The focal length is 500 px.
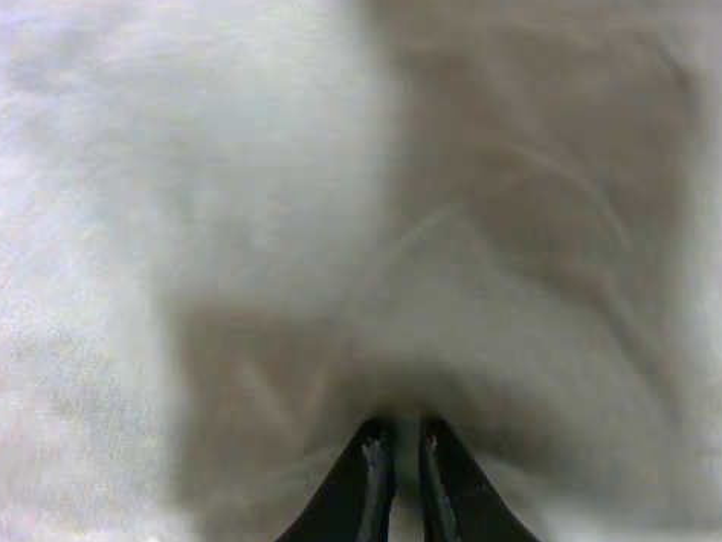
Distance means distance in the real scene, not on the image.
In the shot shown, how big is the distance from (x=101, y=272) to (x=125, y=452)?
0.113ft

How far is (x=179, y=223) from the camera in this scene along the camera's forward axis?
9.8cm

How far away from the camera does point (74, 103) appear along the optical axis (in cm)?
9.8

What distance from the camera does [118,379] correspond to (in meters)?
0.10

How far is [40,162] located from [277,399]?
6.3 cm

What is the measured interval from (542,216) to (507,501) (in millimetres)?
57

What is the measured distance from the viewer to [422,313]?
0.09m

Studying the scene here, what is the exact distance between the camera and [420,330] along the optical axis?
0.09 m

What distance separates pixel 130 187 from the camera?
0.322 feet

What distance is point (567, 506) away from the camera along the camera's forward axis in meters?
0.09

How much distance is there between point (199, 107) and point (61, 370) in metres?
0.06

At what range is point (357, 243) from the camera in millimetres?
97

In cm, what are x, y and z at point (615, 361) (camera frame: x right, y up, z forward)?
(5.2, -1.8, 9.6)

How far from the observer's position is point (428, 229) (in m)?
0.10

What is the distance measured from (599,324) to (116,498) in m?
0.10

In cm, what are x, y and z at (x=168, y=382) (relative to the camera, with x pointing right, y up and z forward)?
(-3.6, -2.1, 9.8)

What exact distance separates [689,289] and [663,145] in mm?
31

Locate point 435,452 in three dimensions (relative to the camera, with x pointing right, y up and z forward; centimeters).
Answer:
(1.2, -2.9, 7.7)
